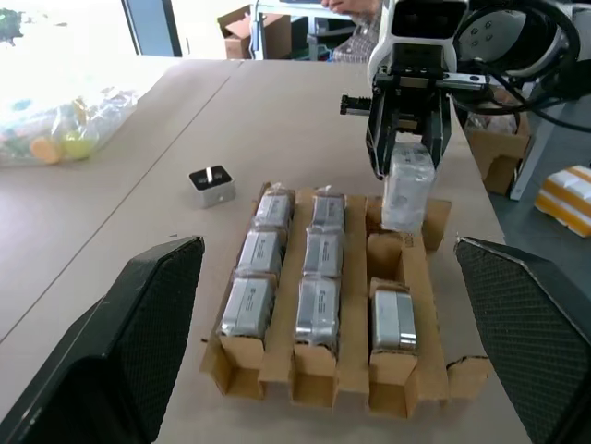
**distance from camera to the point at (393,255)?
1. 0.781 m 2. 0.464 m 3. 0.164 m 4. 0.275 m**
4

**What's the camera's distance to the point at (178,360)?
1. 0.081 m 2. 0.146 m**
1

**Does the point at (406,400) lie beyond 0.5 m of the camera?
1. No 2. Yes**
1

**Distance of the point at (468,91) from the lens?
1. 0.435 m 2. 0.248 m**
2

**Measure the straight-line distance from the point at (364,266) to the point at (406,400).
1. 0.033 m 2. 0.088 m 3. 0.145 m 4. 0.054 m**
2

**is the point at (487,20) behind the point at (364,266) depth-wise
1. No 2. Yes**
2

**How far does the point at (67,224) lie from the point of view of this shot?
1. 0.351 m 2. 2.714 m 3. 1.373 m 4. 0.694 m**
1

